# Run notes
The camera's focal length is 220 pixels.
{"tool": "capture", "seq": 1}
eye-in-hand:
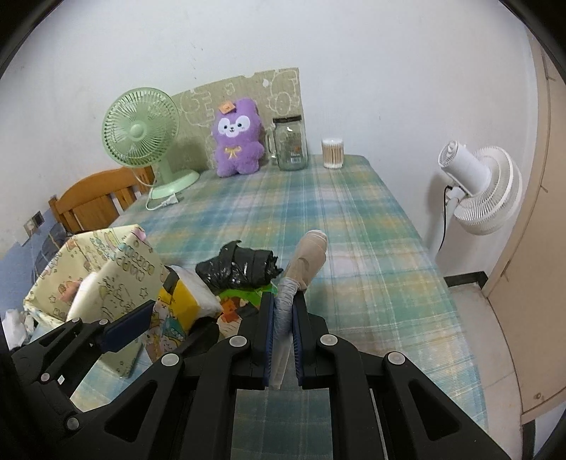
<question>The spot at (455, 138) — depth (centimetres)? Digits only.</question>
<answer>49.3</answer>
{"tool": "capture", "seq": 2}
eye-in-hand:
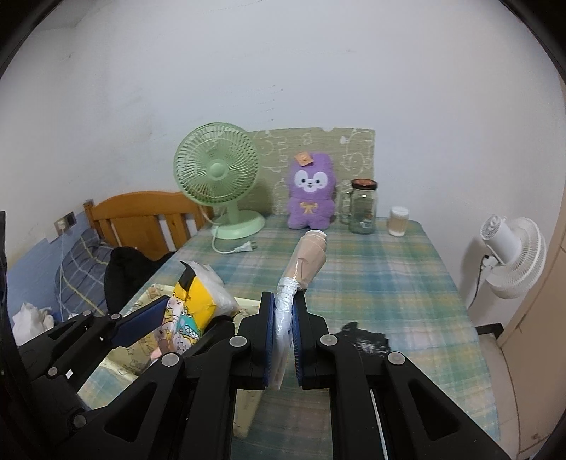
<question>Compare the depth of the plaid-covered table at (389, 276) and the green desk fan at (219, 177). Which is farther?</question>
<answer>green desk fan</answer>
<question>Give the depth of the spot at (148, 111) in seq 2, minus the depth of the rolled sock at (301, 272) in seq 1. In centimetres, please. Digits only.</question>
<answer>49.1</answer>
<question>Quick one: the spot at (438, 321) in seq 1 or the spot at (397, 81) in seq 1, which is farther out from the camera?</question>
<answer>spot at (397, 81) in seq 1</answer>
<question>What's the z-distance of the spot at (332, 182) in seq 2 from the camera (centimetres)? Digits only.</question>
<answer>57.9</answer>
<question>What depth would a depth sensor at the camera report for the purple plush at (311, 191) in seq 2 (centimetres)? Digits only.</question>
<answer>56.8</answer>
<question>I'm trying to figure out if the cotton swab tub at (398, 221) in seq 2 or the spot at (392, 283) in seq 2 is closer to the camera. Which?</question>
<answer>spot at (392, 283) in seq 2</answer>
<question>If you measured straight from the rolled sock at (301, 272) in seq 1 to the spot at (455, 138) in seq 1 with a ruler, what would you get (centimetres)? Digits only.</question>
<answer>78.0</answer>
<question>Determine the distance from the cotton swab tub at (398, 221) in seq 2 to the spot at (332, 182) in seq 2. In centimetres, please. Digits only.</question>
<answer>21.3</answer>
